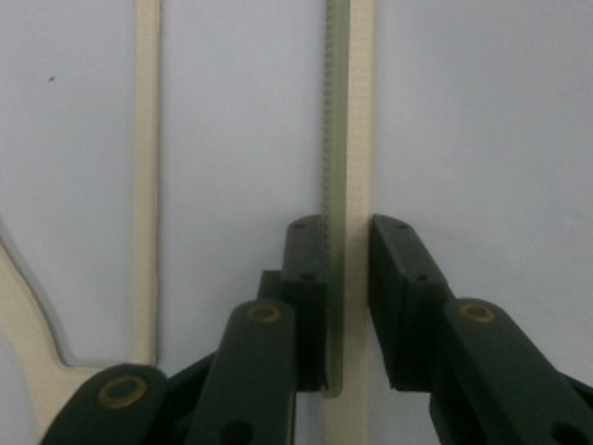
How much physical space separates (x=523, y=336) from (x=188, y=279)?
8.5cm

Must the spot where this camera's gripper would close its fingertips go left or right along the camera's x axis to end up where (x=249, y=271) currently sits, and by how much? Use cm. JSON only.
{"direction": "left", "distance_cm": 2.6}

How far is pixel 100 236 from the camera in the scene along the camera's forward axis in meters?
0.098

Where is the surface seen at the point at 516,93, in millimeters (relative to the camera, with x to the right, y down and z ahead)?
(61, -36, 109)

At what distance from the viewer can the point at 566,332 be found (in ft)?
0.369

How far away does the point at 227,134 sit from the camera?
112 millimetres

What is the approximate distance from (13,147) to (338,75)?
0.078 meters

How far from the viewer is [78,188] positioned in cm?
9.7

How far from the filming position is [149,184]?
114 millimetres

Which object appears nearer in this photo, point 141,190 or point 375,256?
point 375,256

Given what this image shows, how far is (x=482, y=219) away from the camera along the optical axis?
111 mm

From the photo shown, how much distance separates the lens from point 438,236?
11.2 cm

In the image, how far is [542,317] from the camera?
0.113 metres

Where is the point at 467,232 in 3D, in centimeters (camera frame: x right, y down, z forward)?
(4.8, 0.3, 11.2)

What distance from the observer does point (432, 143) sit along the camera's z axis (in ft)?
0.359

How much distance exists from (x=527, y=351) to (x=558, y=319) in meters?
0.070

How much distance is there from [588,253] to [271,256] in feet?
0.294

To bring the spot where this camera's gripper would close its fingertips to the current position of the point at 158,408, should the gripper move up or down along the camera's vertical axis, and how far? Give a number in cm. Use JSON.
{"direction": "down", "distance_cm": 1.8}

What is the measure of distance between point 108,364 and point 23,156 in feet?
0.179

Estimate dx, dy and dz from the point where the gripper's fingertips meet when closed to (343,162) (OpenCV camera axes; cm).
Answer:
(-0.2, -2.0, -2.0)

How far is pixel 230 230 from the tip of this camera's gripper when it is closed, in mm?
31

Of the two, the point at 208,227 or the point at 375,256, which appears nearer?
the point at 375,256

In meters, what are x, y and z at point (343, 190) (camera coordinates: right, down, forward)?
(0.011, -0.007, 0.093)

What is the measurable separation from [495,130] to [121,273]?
0.109m
